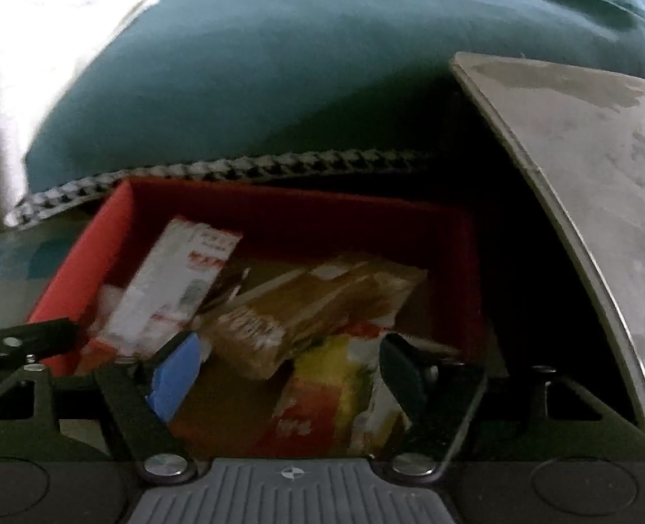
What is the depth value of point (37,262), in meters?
0.344 meters
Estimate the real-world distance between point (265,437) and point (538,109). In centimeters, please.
26.0 centimeters
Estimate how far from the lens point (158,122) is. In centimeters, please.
29.1 centimeters
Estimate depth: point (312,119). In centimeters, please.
30.2 centimeters
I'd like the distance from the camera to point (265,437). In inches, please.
9.0 inches
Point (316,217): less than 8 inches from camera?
no
